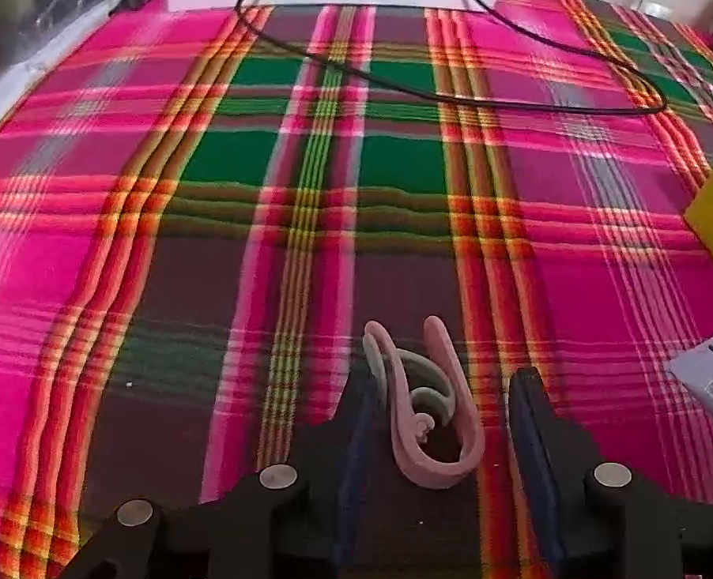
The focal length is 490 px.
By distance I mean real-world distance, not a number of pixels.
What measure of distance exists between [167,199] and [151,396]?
0.279ft

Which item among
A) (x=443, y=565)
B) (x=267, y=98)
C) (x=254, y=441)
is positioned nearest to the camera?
(x=443, y=565)

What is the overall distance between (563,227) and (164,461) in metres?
0.166

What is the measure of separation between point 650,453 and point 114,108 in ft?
0.940

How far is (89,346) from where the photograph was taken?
147 mm

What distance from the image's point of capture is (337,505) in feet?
0.254

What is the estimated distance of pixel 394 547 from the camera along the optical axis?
114mm

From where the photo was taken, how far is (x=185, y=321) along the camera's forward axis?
6.06 inches

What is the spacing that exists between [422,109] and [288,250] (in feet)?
0.356

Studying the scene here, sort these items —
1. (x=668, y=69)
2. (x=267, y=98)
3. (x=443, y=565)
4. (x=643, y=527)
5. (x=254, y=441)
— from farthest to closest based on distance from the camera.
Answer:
(x=668, y=69), (x=267, y=98), (x=254, y=441), (x=443, y=565), (x=643, y=527)

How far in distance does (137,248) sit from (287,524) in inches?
5.17

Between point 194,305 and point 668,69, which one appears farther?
point 668,69

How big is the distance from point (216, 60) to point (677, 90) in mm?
311

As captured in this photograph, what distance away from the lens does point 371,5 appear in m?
0.313

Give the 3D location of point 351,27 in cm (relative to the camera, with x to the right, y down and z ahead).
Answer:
(-0.9, -17.0, 28.7)

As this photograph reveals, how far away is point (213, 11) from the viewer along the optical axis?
0.305m

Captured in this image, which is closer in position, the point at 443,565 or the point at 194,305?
the point at 443,565

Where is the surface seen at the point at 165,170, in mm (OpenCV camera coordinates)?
(-85, -50, 197)

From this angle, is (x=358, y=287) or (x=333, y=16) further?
(x=333, y=16)

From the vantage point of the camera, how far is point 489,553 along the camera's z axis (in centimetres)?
11.2

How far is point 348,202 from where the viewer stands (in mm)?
187

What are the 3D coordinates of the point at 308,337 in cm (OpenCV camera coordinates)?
(-1.5, 1.5, 15.2)

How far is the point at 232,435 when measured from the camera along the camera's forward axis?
0.132 metres
